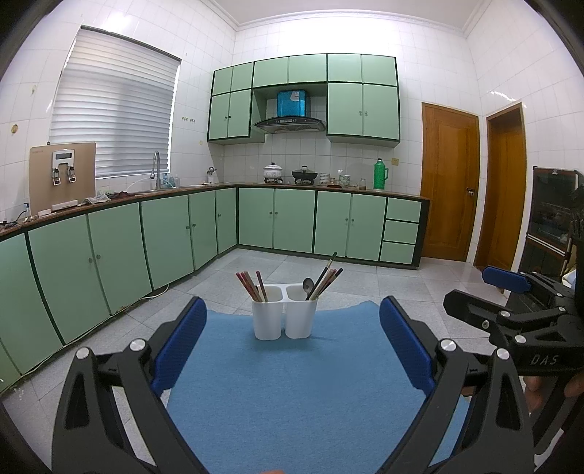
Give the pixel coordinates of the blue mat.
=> (292, 393)
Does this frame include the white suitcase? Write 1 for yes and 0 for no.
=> 0
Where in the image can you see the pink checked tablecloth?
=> Not in the image.
